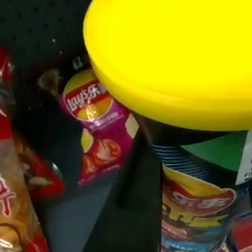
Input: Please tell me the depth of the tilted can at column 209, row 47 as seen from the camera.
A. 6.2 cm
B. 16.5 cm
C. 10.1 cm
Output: A
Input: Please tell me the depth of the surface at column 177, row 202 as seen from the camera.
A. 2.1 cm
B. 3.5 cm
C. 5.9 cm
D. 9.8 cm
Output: D
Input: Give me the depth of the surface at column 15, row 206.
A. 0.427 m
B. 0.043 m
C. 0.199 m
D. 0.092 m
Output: A
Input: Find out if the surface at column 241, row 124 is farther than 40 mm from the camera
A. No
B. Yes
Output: B
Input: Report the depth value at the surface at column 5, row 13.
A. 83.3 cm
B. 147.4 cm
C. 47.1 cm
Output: C
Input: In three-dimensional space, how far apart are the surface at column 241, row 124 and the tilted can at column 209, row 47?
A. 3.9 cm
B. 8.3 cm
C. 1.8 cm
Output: C
